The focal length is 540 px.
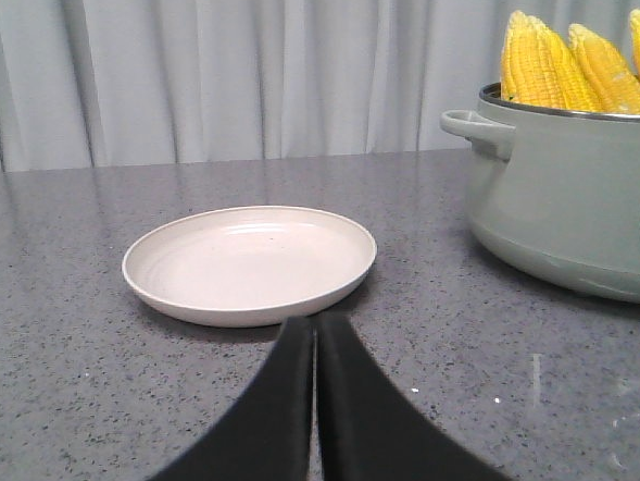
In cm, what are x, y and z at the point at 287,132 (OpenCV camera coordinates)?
(-5.0, -16.4, 81.1)

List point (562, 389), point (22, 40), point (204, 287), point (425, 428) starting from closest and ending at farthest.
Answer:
1. point (425, 428)
2. point (562, 389)
3. point (204, 287)
4. point (22, 40)

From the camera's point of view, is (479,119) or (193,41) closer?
(479,119)

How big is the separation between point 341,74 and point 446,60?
0.157 meters

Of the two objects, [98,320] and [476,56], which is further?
[476,56]

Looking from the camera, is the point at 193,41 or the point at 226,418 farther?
the point at 193,41

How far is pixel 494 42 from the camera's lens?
806 mm

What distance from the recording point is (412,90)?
82.4 cm

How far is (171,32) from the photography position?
29.72 inches

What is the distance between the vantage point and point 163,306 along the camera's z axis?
0.357m

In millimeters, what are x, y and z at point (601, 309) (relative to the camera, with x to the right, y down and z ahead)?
(199, 49, 390)

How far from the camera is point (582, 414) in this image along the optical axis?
0.962 feet

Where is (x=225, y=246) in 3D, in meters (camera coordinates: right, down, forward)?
(-0.085, 0.006, 0.481)

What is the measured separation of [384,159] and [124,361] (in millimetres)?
548

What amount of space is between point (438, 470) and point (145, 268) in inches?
15.59

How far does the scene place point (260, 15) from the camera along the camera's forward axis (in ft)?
2.516

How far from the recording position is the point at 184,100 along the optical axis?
789 mm

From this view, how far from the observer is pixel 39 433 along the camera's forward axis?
286 millimetres

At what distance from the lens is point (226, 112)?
31.12 inches

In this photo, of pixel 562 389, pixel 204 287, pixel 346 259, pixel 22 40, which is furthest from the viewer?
pixel 22 40

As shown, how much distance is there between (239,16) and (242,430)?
2.500ft

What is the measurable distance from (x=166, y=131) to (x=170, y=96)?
0.051 m

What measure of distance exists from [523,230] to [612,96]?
17.3cm
